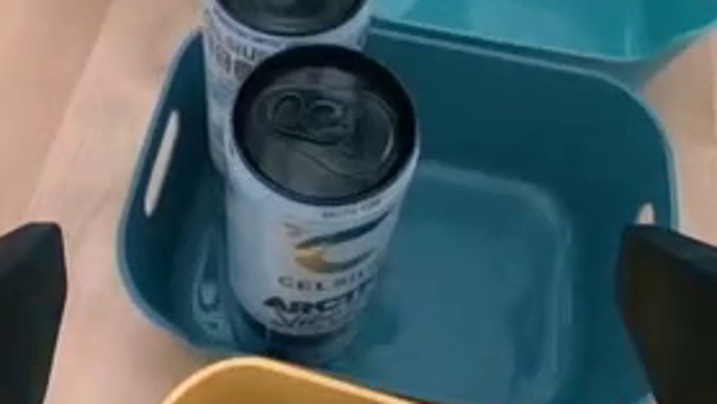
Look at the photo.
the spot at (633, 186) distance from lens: 362 millimetres
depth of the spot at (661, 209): 340 millimetres
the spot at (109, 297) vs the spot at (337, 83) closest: the spot at (337, 83)
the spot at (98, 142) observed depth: 401 millimetres
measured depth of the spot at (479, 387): 370 millimetres
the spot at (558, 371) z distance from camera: 378 millimetres
